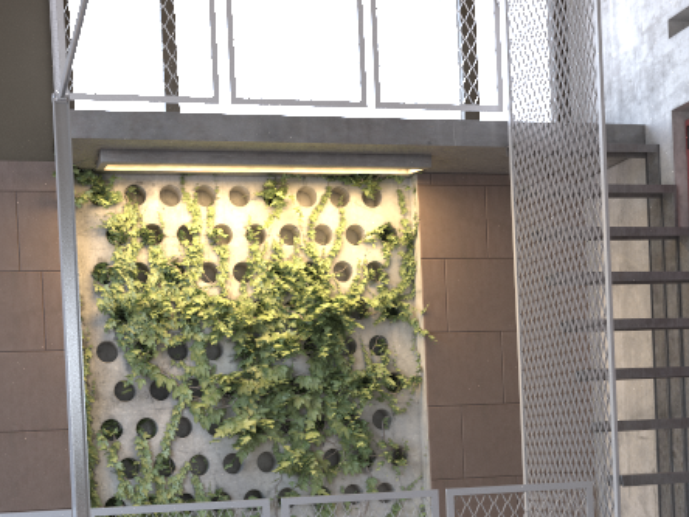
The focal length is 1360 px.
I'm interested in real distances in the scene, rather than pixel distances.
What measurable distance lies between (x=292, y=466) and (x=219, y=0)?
10.3 ft

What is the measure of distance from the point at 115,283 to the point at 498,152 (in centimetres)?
261

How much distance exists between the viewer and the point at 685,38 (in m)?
8.51

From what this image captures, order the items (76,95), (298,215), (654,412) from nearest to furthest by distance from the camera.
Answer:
(76,95) < (654,412) < (298,215)

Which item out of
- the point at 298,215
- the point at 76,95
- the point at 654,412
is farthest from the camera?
the point at 298,215

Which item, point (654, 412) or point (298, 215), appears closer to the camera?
point (654, 412)

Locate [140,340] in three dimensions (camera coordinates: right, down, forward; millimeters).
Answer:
(-1322, 541, 8942)

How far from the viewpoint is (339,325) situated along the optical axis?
9.29 m

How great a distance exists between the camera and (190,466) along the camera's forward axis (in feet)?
29.4

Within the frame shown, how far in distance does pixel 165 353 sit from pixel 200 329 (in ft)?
0.92

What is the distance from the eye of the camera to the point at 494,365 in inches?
369

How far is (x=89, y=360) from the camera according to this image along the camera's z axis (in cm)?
892

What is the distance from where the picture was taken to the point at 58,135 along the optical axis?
572 cm

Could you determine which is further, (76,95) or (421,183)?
(421,183)

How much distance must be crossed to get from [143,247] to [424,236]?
188 cm

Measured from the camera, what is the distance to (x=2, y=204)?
880 centimetres

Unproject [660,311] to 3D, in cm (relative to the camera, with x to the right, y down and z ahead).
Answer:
(203, 34, 874)

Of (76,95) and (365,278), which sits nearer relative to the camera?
(76,95)

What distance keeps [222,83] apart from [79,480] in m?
4.38

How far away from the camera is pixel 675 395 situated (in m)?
8.50

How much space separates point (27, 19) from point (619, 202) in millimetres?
4018

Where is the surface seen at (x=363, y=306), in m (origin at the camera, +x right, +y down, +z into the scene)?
(0.13, 0.33, 9.37)

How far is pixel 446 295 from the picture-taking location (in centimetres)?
938
